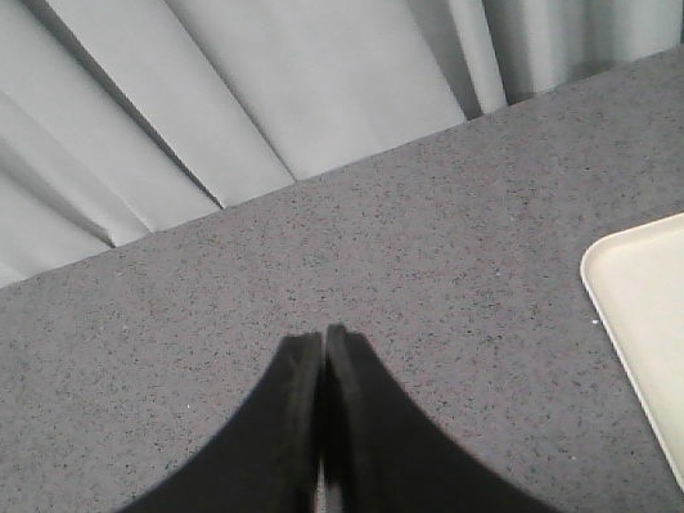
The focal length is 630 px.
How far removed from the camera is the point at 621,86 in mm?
603

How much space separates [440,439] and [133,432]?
0.537m

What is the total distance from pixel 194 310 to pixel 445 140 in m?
0.303

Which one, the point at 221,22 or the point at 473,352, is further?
the point at 221,22

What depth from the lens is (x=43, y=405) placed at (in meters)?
0.615

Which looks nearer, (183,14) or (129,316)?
(183,14)

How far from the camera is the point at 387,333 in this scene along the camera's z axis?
0.532 m

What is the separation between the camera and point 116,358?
61.8 cm

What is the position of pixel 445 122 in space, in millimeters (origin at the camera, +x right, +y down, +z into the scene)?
(106, -137, 645)

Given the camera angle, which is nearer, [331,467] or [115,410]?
[331,467]

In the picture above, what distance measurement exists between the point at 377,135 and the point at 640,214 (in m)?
0.257

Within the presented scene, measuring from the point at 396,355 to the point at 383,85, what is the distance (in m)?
0.256

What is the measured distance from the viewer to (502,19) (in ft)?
1.949

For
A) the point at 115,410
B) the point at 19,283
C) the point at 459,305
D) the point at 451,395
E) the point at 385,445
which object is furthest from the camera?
the point at 19,283

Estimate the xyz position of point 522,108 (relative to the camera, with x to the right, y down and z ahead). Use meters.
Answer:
(0.179, -0.147, 0.629)

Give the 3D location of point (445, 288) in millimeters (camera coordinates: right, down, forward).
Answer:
(88, 27, 539)

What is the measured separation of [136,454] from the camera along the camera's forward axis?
1.792ft

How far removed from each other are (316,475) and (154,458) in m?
0.481

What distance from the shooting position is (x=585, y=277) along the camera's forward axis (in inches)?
19.20

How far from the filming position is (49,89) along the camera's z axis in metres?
0.535

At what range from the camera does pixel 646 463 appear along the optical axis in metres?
0.416

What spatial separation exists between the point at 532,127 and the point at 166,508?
1.971 ft

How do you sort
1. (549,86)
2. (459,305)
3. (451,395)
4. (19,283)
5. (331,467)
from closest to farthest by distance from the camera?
1. (331,467)
2. (451,395)
3. (459,305)
4. (549,86)
5. (19,283)
